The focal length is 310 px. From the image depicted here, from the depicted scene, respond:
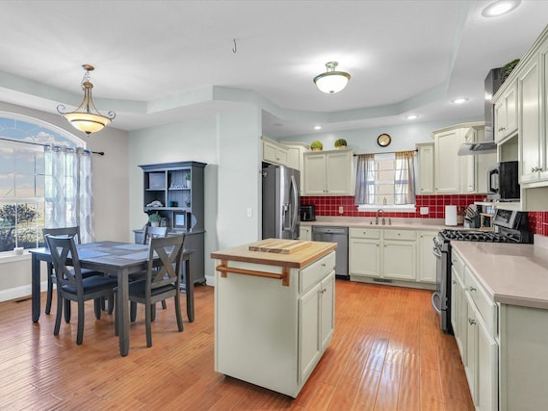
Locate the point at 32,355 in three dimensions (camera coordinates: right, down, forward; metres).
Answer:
(-1.96, 1.22, 2.47)

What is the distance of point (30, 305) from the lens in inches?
144

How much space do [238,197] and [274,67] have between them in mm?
1790

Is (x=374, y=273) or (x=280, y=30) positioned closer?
(x=280, y=30)

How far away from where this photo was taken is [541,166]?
68.1 inches

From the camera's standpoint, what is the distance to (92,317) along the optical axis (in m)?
3.31

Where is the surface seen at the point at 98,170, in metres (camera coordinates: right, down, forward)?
(-2.82, -0.56, 4.92)

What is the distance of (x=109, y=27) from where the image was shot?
2.58 m

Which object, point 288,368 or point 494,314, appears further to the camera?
point 288,368

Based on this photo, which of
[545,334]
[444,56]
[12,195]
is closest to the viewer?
[545,334]

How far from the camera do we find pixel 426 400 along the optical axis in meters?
2.01

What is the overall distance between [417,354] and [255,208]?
98.6 inches

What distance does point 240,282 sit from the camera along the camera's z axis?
2.07m

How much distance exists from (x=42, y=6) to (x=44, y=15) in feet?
0.46

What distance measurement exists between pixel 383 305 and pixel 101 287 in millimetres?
3111

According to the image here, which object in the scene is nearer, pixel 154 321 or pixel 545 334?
pixel 545 334

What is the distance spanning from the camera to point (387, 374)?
2.32 metres

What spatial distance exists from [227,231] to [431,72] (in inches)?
127

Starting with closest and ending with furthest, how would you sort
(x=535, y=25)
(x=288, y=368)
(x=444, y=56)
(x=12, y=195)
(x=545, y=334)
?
(x=545, y=334)
(x=288, y=368)
(x=535, y=25)
(x=444, y=56)
(x=12, y=195)

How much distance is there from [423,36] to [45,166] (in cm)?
485

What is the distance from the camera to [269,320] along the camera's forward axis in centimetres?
197

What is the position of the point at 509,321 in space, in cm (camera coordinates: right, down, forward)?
(97, 48, 133)

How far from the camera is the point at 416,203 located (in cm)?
512
